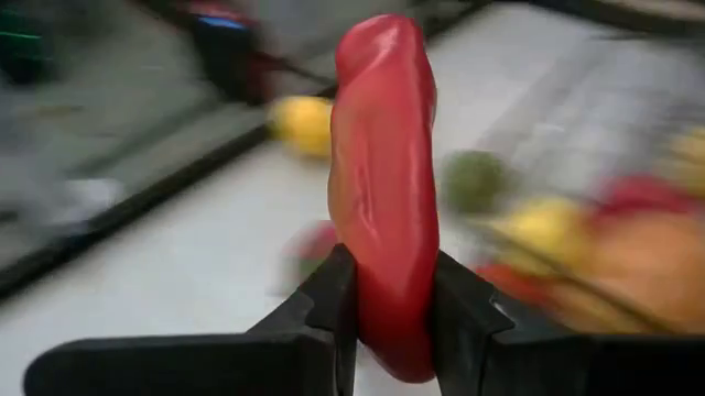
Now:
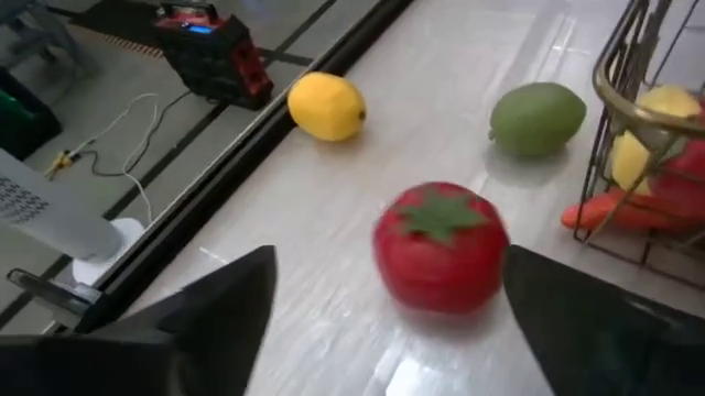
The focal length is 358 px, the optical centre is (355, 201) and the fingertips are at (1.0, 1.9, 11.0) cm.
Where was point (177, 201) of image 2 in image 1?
[152, 176]
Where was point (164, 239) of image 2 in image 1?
[135, 207]
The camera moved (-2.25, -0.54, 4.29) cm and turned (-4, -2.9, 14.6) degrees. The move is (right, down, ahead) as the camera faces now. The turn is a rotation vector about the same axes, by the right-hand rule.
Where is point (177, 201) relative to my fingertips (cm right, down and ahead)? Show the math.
Match in image 1: (152, 176)
Lens distortion: small
Corrected for the turn = (152, 176) rotated by (4, 2.9, -14.6) degrees = (172, 201)
Shift in x = 172 - 177 = -5 px, too small to triangulate
Estimated depth ≈ 27.4 cm
Right of the camera = (x - centre x) * depth / focal length = (177 - 355) * 27.4 / 358 = -13.6 cm
Down from the camera = (y - centre y) * depth / focal length = (201 - 201) * 27.4 / 358 = 0.0 cm
From the fingertips = (right, down, depth) - fingertips = (-13.6, 0.0, 27.4) - (1.0, 1.9, 11.0) = (-14.6, -1.9, 16.4) cm
Between the fingers? no
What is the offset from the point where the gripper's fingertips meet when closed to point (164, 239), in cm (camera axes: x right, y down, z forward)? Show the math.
Match in image 1: (135, 207)
Lens distortion: small
Corrected for the turn = (135, 207) rotated by (4, 2.9, -14.6) degrees = (165, 234)
Shift in y = 234 - 239 = -5 px, too small to triangulate
Estimated depth ≈ 25.5 cm
Right of the camera = (x - centre x) * depth / focal length = (164 - 355) * 25.5 / 358 = -13.6 cm
Down from the camera = (y - centre y) * depth / focal length = (239 - 201) * 25.5 / 358 = 2.7 cm
From the fingertips = (right, down, depth) - fingertips = (-13.6, 2.7, 25.5) - (1.0, 1.9, 11.0) = (-14.6, 0.8, 14.5) cm
Between the fingers? no
